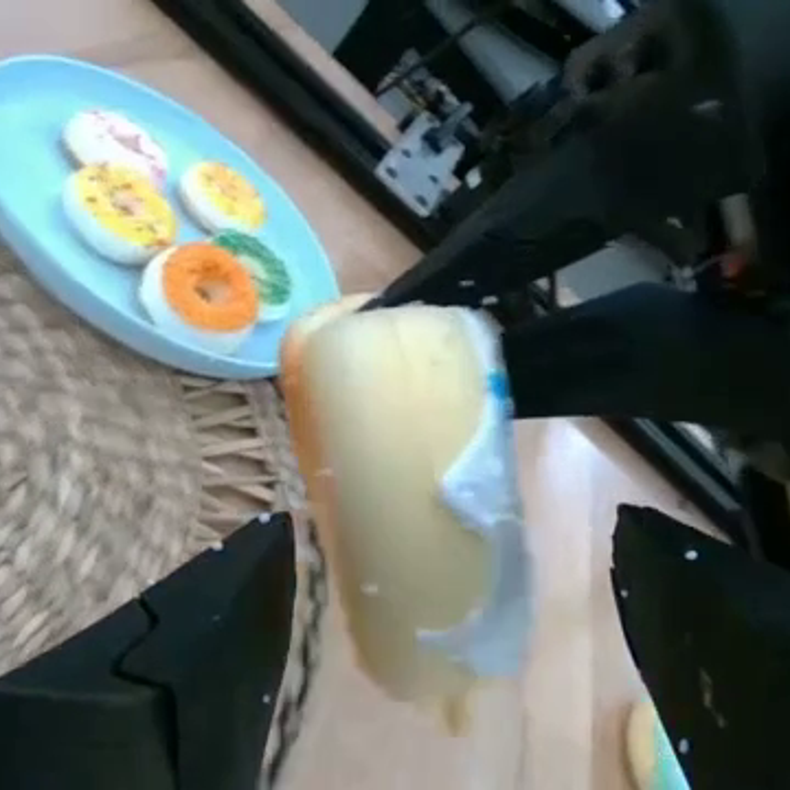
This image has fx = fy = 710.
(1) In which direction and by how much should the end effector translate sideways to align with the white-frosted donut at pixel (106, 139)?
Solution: left by 136 mm
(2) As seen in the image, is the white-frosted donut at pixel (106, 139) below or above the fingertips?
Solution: above
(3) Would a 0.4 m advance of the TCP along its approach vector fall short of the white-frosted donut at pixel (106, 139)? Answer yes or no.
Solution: no
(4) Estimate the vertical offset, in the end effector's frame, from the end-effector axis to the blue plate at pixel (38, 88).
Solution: up by 79 mm
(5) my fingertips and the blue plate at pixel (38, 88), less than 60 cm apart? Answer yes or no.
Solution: yes
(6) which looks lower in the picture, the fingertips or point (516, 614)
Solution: point (516, 614)
